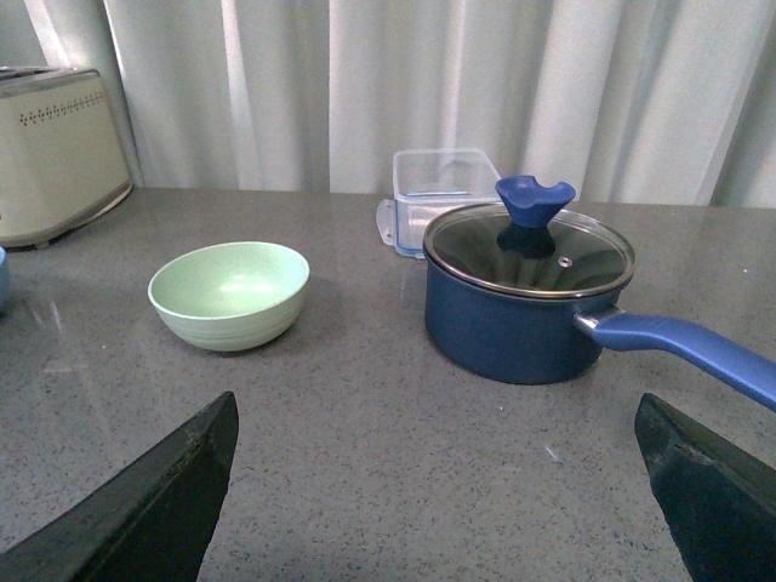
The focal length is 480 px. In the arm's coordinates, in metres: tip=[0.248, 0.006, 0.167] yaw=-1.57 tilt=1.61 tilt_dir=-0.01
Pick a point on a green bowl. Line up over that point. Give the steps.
Green bowl: pixel (227, 297)
Going straight down, the gripper lands: below the image
Error right in the image ≈ -0.168 m
Error up in the image ≈ 0.339 m
Image right, in the arm's axes = (cos(yaw), sin(yaw)) = (cos(-1.57), sin(-1.57)) = (0.001, -1.000)
Image up, in the arm's axes = (-sin(yaw), cos(yaw)) = (1.000, 0.001)
Move = error right × image right + error up × image up = -0.168 × (0.001, -1.000) + 0.339 × (1.000, 0.001) = (0.339, 0.168) m
Goal = tip + move = (0.248, 0.006) + (0.339, 0.168) = (0.587, 0.174) m
Length of the move = √(0.339² + 0.168²) = 0.378 m
Lined up already (within 0.02 m)? 0.378 ≥ 0.02, so no
